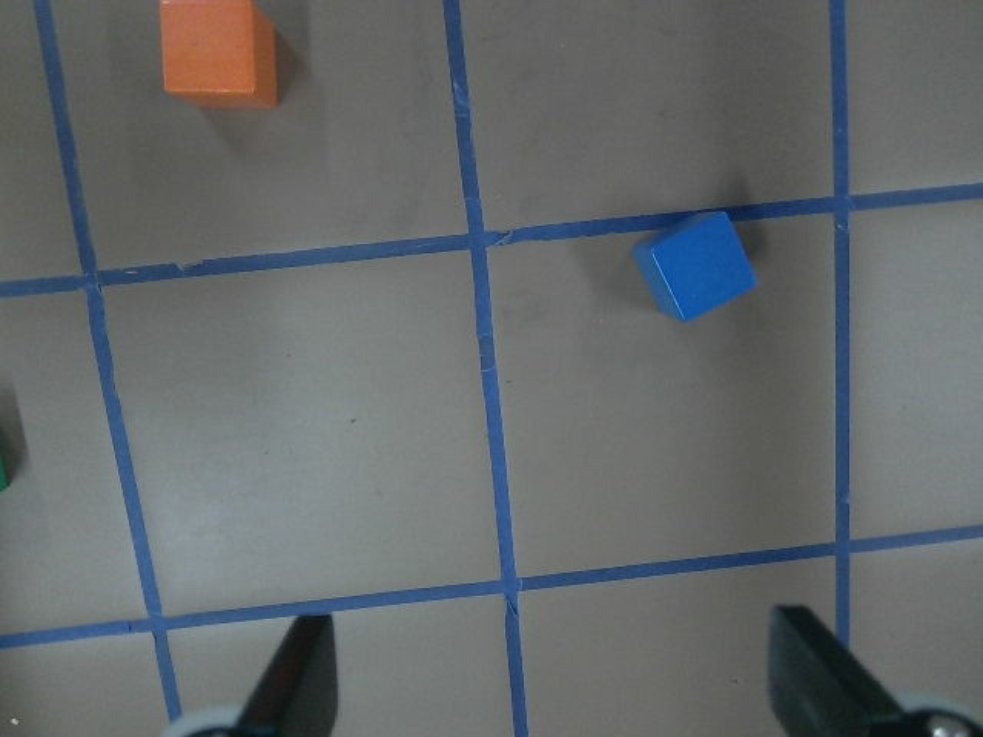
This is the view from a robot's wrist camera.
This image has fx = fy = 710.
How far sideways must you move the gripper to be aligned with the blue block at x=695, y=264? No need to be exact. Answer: Right 102 mm
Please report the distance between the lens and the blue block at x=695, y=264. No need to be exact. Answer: 413 mm
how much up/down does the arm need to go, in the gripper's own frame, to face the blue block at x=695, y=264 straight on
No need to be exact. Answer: Up 92 mm
